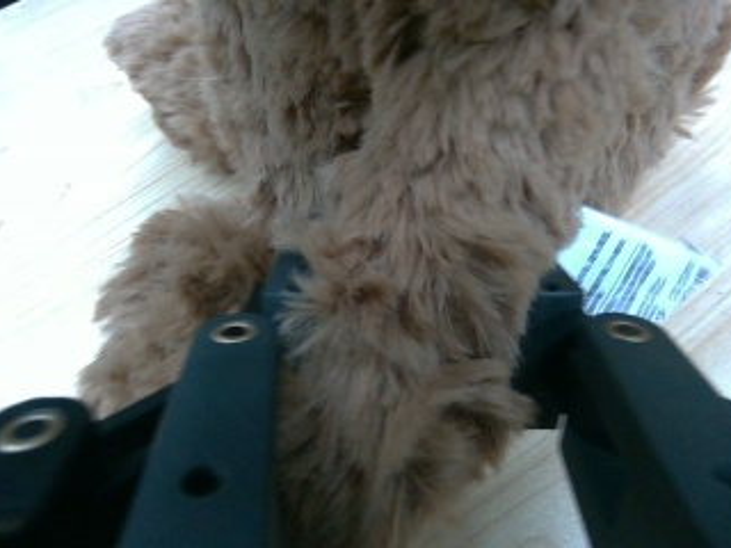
Prompt: What's the depth to the furry limb at (403, 377) (inches)? No need to be exact.
Response: 3 inches

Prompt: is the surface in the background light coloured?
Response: yes, it's a pale wood-look surface.

Prompt: The point at (681, 318) and the point at (291, 345): which one is nearer to the camera?
Response: The point at (291, 345)

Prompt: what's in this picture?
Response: a close-up of a fluffy brown stuffed toy between dark gripper fingers, with a white printed tag sticking out and a light wood-look surface underneath.

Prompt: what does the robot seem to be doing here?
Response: it seems to be grasping a plush toy.

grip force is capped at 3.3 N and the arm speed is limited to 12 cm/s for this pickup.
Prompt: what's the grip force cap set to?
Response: 3.3 N

